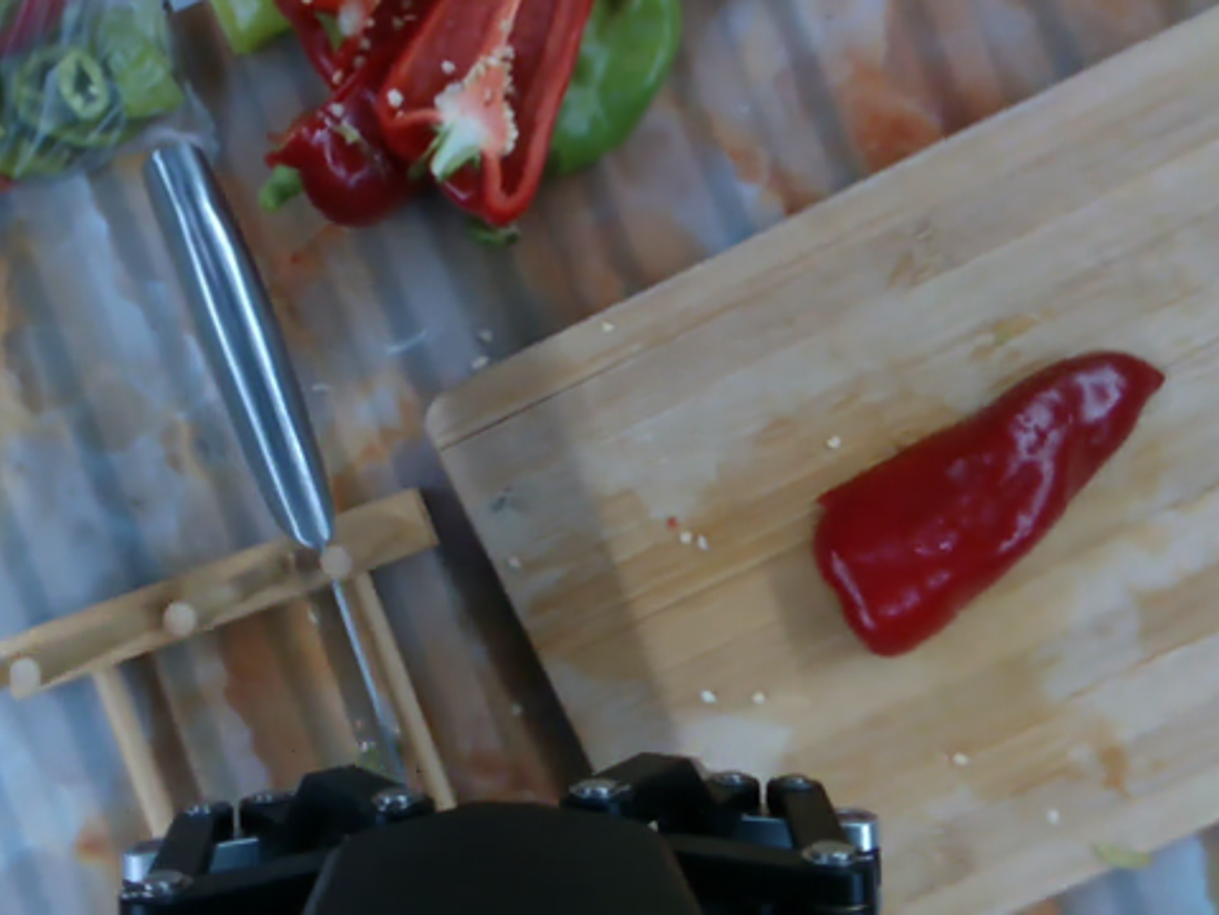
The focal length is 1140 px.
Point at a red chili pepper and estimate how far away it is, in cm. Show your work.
Location: (945, 512)
Endpoints: (836, 590), (1135, 418)
Size in the image = sqrt((1135 - 836)^2 + (590 - 418)^2) = 345 px
Actual size ≈ 10.9 cm
Distance = focal length * actual size / size in the image = 1140 * 10.9 / 345 = 36.0 cm
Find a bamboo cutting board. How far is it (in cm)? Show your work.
Location: (1093, 720)
Endpoints: (855, 191), (1175, 834)
Size in the image = sqrt((1175 - 855)^2 + (834 - 191)^2) = 718 px
Actual size ≈ 23.6 cm
Distance = focal length * actual size / size in the image = 1140 * 23.6 / 718 = 37.5 cm
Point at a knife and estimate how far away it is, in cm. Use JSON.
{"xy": [229, 303], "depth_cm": 31.6}
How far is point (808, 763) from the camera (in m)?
0.383
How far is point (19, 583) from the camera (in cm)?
41.9
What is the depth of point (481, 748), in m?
0.407
